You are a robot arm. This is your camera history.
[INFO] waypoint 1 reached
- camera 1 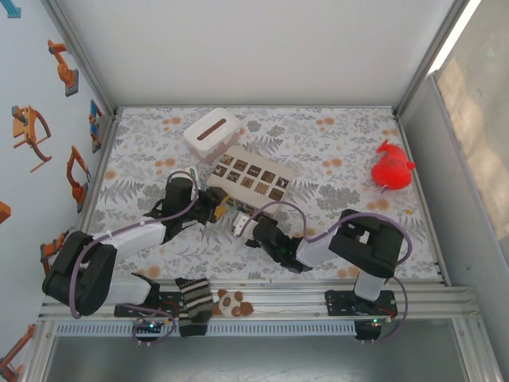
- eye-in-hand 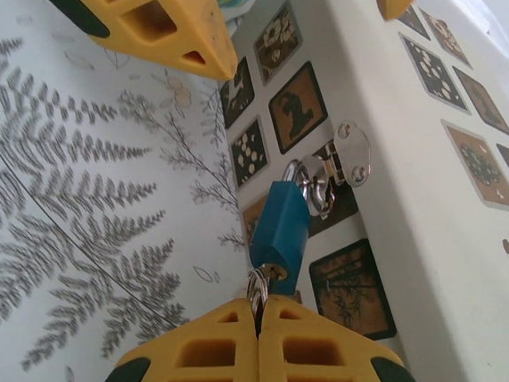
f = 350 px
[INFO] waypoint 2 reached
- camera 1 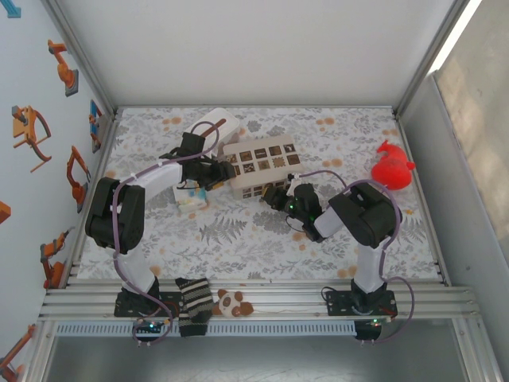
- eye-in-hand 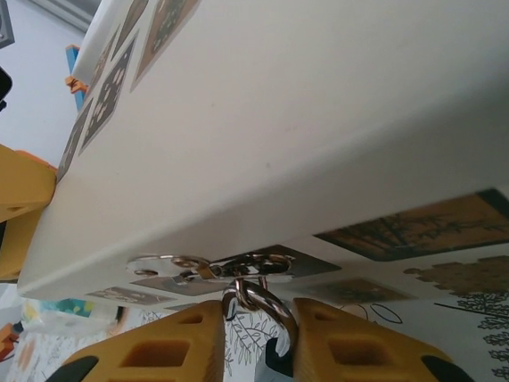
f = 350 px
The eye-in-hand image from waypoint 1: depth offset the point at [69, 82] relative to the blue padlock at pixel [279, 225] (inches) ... 2.1
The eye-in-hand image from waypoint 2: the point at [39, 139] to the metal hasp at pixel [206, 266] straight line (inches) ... 27.1
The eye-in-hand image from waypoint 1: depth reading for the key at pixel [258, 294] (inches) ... 3.5
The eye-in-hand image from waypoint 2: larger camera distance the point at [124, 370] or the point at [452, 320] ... point at [452, 320]
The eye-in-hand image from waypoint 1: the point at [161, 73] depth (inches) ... 7.2
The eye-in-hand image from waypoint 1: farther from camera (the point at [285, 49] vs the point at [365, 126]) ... point at [285, 49]
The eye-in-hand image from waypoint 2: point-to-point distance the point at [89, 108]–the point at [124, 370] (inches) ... 4.8
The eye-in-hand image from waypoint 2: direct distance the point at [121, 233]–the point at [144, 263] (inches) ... 0.3
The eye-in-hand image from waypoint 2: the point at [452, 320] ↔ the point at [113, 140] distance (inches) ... 4.0
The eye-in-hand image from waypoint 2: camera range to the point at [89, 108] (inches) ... 6.0
